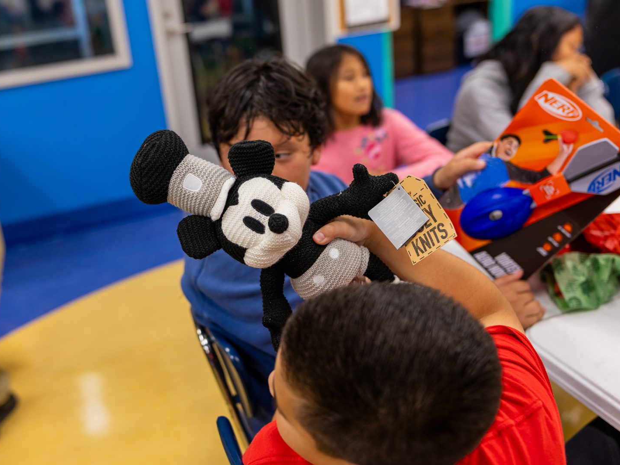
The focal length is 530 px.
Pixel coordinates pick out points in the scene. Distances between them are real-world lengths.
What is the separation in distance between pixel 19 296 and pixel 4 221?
0.55m

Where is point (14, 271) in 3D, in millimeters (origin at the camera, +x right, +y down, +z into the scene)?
(-1345, 179, 2426)

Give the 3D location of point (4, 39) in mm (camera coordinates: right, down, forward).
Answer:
(-1397, -882, 2432)

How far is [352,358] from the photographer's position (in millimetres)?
414

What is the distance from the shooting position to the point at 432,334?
421 mm

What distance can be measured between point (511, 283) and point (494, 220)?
0.10 m

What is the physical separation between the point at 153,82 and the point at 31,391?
1.71 meters

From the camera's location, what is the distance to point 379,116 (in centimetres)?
175

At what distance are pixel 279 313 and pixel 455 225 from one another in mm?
439

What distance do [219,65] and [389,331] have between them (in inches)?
118

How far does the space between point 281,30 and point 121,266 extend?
5.51 feet

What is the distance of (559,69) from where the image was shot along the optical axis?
1.63 m

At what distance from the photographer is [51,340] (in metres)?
1.74

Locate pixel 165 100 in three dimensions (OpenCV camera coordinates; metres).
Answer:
(-0.76, -0.69, 2.80)

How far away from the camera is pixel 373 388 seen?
41 centimetres

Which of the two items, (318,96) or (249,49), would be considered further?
(249,49)

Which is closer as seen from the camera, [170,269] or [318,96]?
[318,96]

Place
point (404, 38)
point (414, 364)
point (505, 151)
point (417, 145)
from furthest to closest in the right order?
point (404, 38)
point (417, 145)
point (505, 151)
point (414, 364)

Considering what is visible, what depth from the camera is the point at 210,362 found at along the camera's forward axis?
34.7 inches

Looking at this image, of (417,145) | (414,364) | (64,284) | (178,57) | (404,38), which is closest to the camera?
(414,364)

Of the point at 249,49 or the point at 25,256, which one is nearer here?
the point at 25,256

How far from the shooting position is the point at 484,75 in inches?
72.3

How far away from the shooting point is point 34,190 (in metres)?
2.60
